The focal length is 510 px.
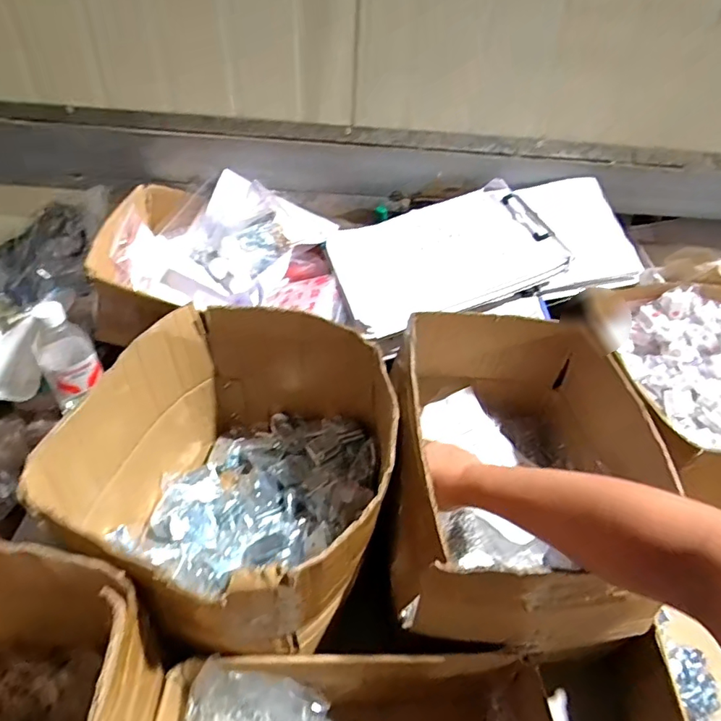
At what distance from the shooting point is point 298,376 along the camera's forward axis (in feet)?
2.281

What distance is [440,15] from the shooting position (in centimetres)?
70.8

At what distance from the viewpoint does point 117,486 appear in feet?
1.900

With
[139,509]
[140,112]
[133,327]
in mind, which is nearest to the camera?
[139,509]

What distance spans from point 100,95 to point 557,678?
100.1 cm

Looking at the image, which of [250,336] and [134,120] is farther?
[134,120]

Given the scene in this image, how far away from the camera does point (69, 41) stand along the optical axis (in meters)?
0.719

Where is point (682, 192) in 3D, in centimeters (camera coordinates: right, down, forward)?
(57.9, -30.1, 91.1)

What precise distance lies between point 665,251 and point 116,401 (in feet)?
3.441

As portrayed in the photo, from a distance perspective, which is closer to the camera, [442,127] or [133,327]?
[133,327]

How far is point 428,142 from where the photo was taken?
0.807m

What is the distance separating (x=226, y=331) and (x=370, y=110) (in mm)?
414

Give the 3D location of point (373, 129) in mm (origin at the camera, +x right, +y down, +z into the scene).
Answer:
(21, -362, 796)

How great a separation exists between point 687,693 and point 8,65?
46.07 inches

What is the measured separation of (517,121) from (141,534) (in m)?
0.801

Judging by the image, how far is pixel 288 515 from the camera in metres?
0.589

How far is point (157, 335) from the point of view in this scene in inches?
23.10

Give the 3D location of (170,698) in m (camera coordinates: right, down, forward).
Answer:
(-0.159, 0.283, 0.423)

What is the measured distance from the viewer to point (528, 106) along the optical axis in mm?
782

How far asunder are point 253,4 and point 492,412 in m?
0.663

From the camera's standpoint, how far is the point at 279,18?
695mm

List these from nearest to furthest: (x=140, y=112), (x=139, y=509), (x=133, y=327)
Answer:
(x=139, y=509) < (x=133, y=327) < (x=140, y=112)

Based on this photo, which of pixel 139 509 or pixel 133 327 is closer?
pixel 139 509
